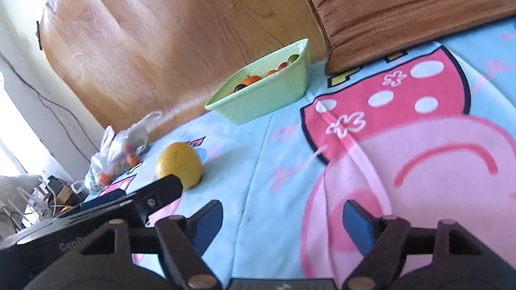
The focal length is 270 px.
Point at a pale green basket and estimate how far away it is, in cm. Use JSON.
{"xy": [274, 91], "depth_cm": 35.8}
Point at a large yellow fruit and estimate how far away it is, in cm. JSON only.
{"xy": [179, 159], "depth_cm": 31.1}
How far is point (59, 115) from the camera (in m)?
0.71
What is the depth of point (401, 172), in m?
0.18
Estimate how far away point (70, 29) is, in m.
0.52
